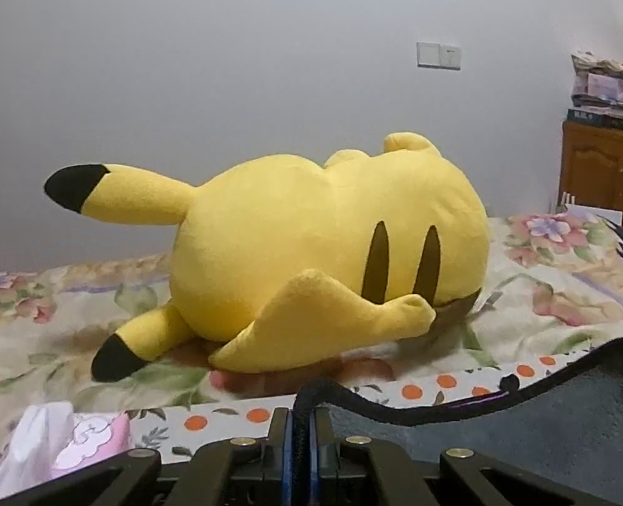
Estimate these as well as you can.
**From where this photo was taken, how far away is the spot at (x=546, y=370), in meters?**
about 0.449 meters

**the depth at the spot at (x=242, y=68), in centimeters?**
about 141.8 centimeters

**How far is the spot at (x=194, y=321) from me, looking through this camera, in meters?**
about 0.498 meters

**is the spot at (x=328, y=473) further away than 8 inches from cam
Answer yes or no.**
no

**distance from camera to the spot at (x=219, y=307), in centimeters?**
about 46.4 centimeters

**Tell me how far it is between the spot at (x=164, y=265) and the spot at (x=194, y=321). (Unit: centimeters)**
about 32.3 centimeters

